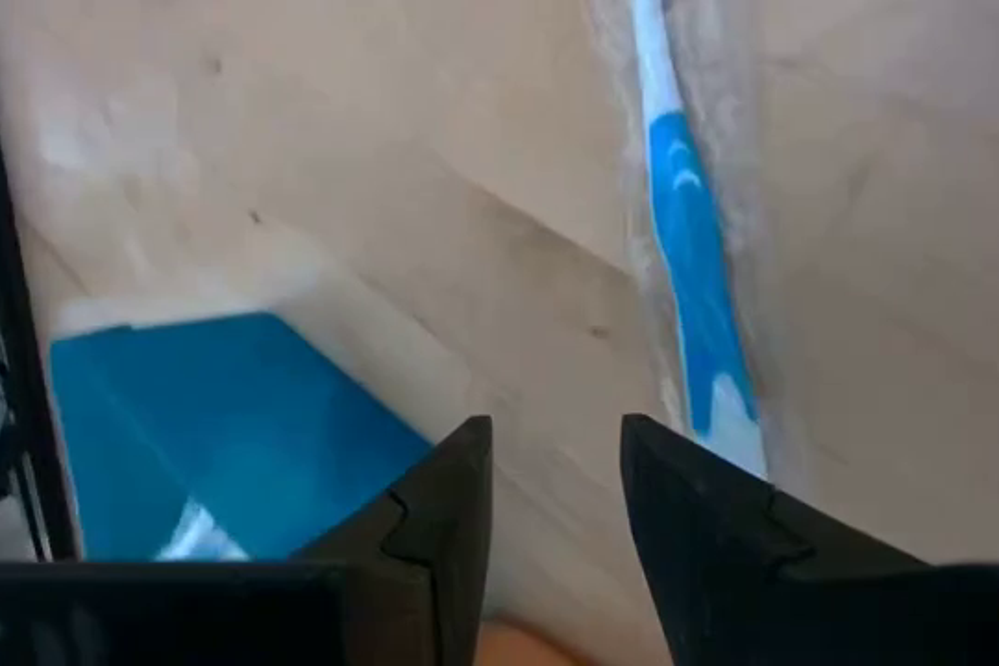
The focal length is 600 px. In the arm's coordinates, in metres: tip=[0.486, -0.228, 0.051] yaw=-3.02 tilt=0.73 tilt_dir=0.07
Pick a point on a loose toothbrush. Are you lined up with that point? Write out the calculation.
Loose toothbrush: pixel (690, 241)
Spot straight below the gripper: (649, 383)
Error right in the image: about 0.009 m
Error up in the image: about 0.033 m
Image right, in the arm's axes = (cos(yaw), sin(yaw)) = (cos(-3.02), sin(-3.02)) = (-0.993, -0.121)
Image up, in the arm's axes = (-sin(yaw), cos(yaw)) = (0.121, -0.993)
Move = error right * image right + error up * image up = 0.009 * (-0.993, -0.121) + 0.033 * (0.121, -0.993) = (-0.005, -0.034) m
Target = tip + move = (0.486, -0.228) + (-0.005, -0.034) = (0.481, -0.262) m
Distance to move = sqrt((-0.005)^2 + (-0.034)^2) = 0.034 m
Lined up (within 0.02 m)? 0.034 >= 0.02, so no
